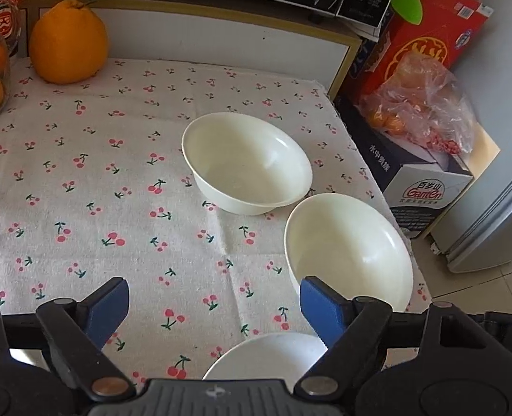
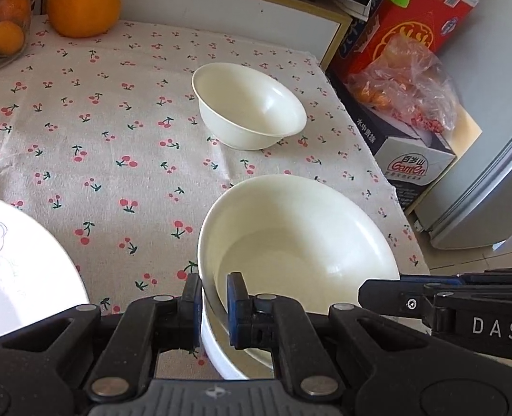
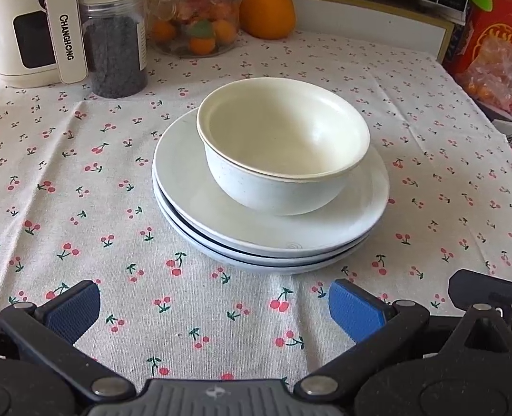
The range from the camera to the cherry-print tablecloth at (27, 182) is 27.4 cm.
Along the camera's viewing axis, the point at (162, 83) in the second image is 36.4 cm out.
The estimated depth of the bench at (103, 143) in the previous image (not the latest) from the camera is 28.1 cm.
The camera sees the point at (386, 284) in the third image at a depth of 24.9 cm.
